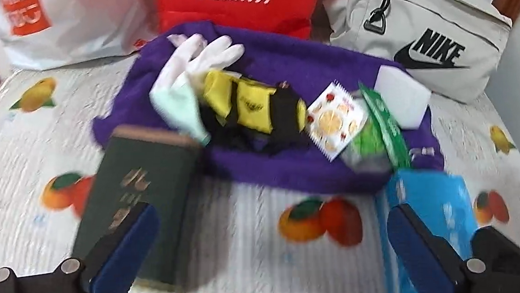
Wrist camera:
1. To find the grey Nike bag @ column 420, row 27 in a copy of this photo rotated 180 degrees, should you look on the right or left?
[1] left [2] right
[1]
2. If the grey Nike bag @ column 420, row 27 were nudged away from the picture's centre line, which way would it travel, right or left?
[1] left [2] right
[2]
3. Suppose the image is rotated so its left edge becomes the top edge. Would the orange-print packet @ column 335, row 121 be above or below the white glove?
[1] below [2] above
[1]
